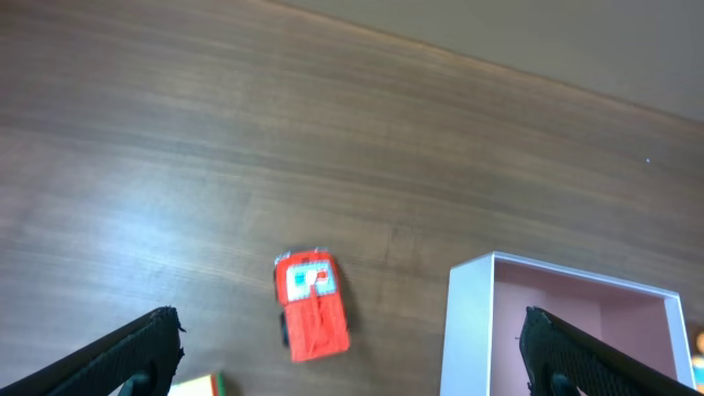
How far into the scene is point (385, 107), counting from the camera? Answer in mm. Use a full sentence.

From where the picture was taken, point (385, 107) is about 462 millimeters away.

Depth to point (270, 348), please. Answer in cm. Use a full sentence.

The camera sees point (270, 348) at a depth of 34.2 centimeters.

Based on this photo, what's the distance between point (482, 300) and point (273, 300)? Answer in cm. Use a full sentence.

distance from point (482, 300) to point (273, 300) is roughly 19.9 centimeters

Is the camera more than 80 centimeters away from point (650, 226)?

No

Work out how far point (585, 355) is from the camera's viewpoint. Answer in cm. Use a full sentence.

The depth of point (585, 355) is 7.0 centimeters.

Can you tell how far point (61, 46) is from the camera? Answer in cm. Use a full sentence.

Seen from the camera, point (61, 46) lies at a depth of 41.9 centimeters.

